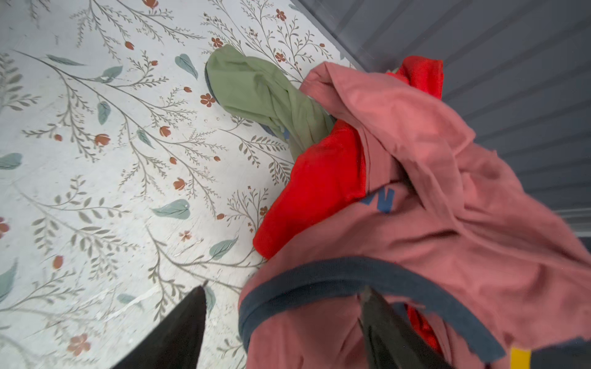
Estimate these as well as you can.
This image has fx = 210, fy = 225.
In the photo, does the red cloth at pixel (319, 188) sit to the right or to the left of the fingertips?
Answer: right
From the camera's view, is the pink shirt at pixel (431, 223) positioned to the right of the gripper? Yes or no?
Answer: yes
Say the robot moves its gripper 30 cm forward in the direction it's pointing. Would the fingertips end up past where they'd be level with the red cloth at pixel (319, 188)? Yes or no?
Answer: yes
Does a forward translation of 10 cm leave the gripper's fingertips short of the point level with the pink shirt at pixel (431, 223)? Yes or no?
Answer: no
